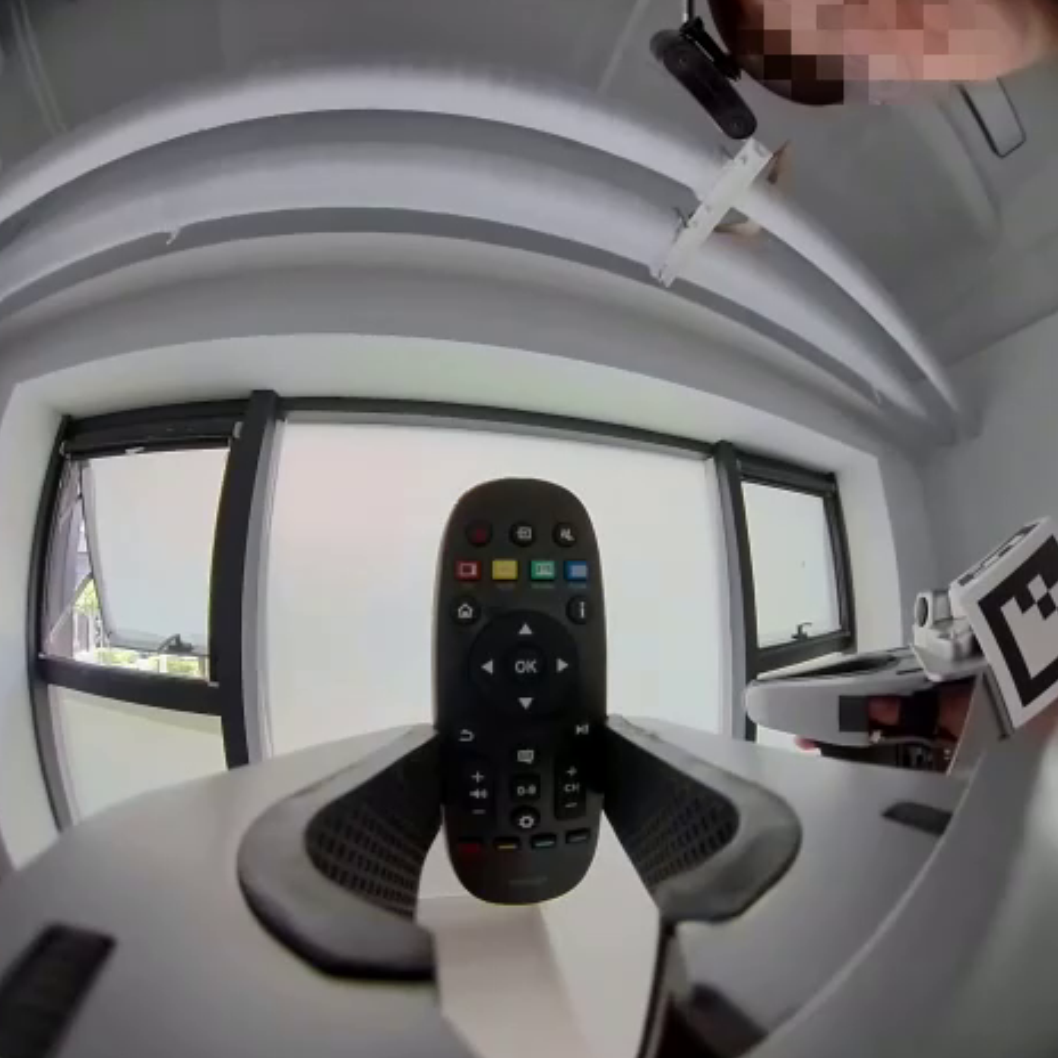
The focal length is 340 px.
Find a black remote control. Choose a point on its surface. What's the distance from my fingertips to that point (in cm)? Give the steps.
Where the fingertips would meet: at (538, 717), depth ≈ 11.0 cm
Black remote control: at (521, 582), depth ≈ 9.1 cm
Ahead = object depth - fingertip depth = 9.1 - 11.0 = -1.9 cm
Right of the fingertips ≈ -0.6 cm
Down from the fingertips ≈ -4.7 cm
Total distance = √(ahead² + right² + down²) = √((-1.9)² + (-0.6)² + (-4.7)²) = 5.1 cm
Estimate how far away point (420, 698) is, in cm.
91.6
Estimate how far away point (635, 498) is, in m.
1.179
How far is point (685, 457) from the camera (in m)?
1.251
